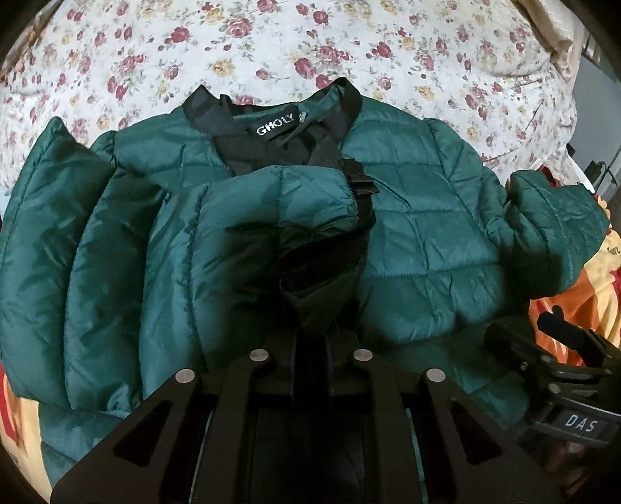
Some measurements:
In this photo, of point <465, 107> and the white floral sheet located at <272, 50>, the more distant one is point <465, 107>.
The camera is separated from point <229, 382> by 6.0 cm.
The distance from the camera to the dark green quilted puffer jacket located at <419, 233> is 17.9 cm.
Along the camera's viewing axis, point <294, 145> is 18.6 cm out.
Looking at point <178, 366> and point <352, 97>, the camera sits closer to point <178, 366>.
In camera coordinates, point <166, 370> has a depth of 8.5 cm.
